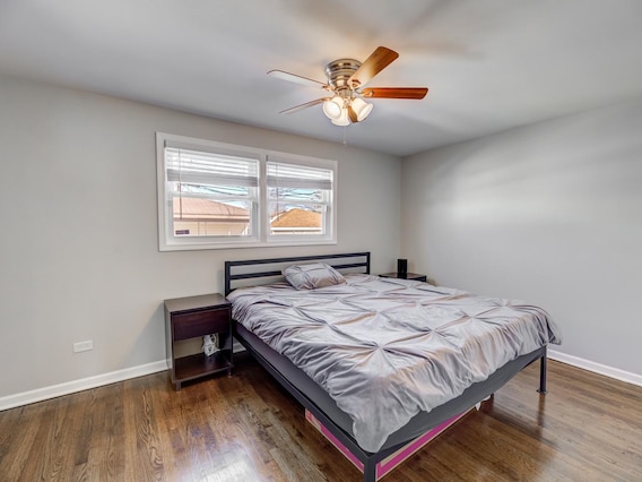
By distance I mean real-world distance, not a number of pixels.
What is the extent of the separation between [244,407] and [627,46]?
3724 millimetres

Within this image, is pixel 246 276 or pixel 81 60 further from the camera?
pixel 246 276

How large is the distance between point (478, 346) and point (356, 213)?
2.86 metres

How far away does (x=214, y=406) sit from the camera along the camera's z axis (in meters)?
2.39

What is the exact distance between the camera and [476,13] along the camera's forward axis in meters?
1.62

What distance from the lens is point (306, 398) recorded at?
1.84 metres

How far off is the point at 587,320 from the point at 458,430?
80.5 inches

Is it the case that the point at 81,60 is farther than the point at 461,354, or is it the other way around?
the point at 81,60

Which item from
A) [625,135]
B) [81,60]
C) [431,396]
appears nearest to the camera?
[431,396]

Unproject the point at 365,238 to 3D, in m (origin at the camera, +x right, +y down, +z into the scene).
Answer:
(0.69, -0.04, 4.54)

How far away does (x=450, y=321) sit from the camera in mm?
2092

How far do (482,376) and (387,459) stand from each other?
72cm

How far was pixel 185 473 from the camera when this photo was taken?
1730mm

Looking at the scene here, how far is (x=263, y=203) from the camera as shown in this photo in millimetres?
3562

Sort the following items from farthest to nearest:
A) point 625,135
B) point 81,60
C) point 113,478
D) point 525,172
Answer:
point 525,172 → point 625,135 → point 81,60 → point 113,478

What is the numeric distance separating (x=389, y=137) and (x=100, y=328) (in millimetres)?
3776

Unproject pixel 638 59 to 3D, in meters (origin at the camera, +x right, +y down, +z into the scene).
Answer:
(2.25, -1.29, 2.05)

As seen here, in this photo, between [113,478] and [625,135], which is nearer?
[113,478]

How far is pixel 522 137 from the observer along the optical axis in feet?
11.1

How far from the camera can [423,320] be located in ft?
7.03

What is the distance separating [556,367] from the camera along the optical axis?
3033 mm

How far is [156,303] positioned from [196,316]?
56cm

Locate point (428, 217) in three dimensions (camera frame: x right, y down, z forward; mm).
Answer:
(1660, -356, 4504)
